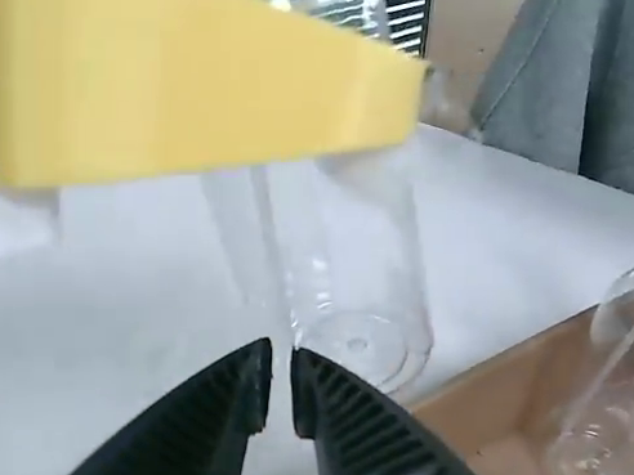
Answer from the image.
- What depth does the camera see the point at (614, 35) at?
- 44.1 centimeters
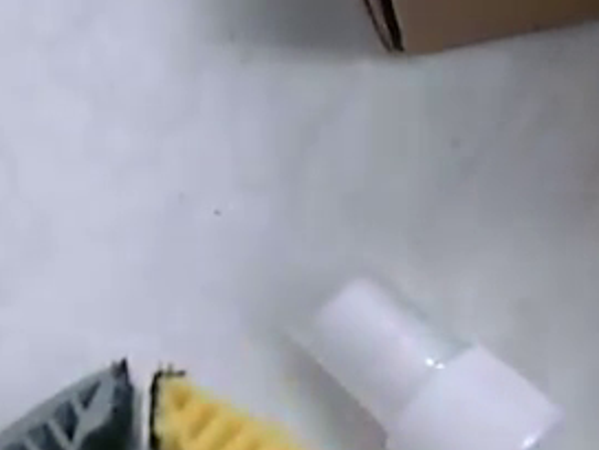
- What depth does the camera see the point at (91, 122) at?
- 20.8 centimeters
